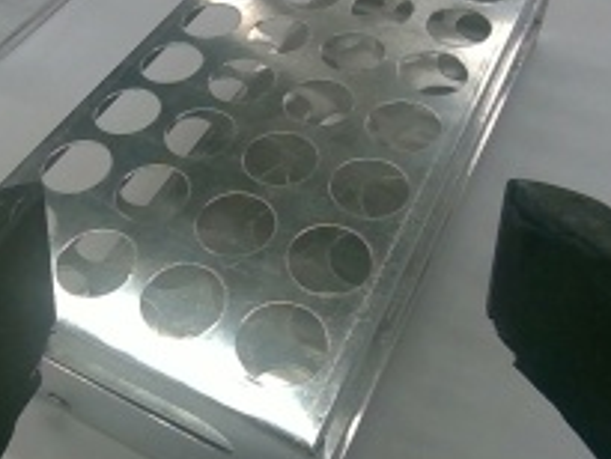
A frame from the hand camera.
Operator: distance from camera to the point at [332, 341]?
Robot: 13.4 centimeters
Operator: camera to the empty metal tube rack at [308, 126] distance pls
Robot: 17.2 centimeters
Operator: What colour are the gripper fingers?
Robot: They are very dark, close to black.
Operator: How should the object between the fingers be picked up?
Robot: Grip it firmly by its opposite outer sides and lift it level.
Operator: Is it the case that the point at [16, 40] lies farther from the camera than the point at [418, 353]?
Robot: yes
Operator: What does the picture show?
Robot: A shiny metal rack with rows of round holes sits on a pale surface between two dark gripper fingers.
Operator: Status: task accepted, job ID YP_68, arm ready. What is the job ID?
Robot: YP_68
